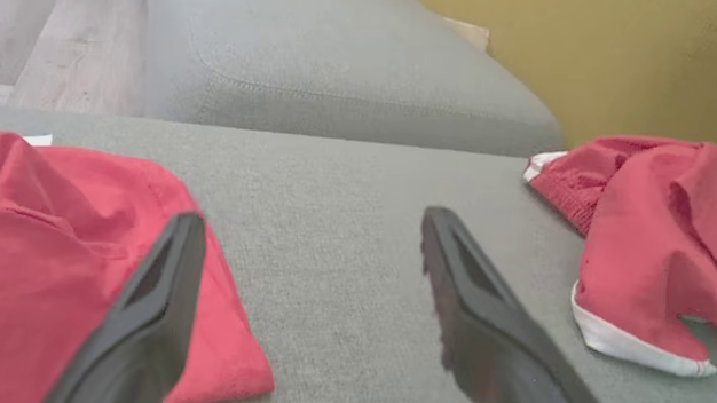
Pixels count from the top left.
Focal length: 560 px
further back: the spot at pixel [693, 382] or the spot at pixel [17, 36]	spot at pixel [17, 36]
the spot at pixel [190, 237] depth estimate (millimetres)	95
measured depth of the spot at pixel [168, 108] (millimetres)	673
